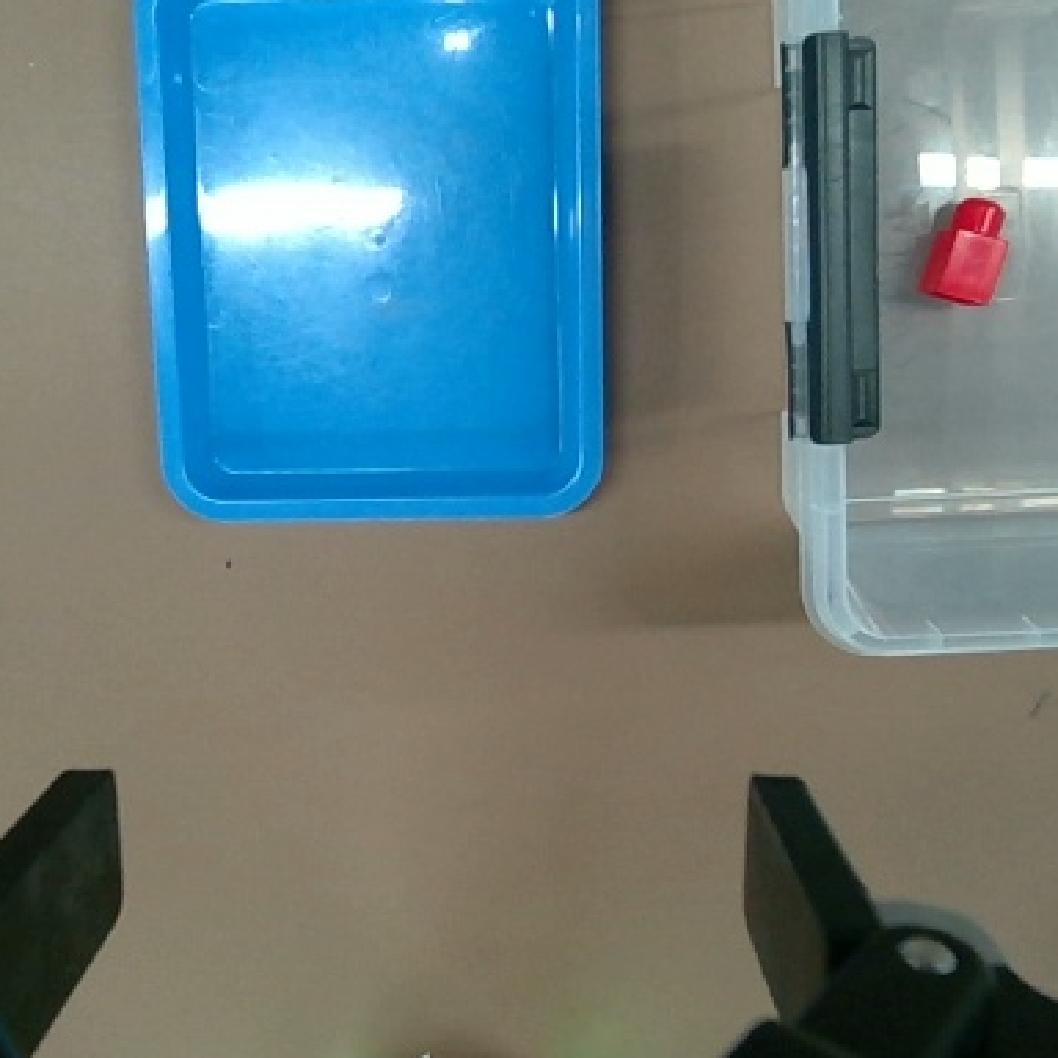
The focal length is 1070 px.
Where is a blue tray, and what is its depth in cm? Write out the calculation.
Position in the image: (370, 108)
Edge pixels: (147, 238), (599, 221)
Span in pixels = sqrt((599 - 147)^2 + (238 - 221)^2) = 452 px
Actual span ≈ 26.4 cm
Distance = focal length * actual span / span in pixels = 1070 * 26.4 / 452 = 62.5 cm
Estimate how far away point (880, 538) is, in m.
0.652
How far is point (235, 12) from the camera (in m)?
0.630
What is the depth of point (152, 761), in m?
0.702
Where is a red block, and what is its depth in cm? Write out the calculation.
Position in the image: (965, 265)
Edge pixels: (952, 302), (985, 203)
Span in pixels = sqrt((985 - 952)^2 + (302 - 203)^2) = 104 px
Actual span ≈ 5.8 cm
Distance = focal length * actual span / span in pixels = 1070 * 5.8 / 104 = 59.7 cm
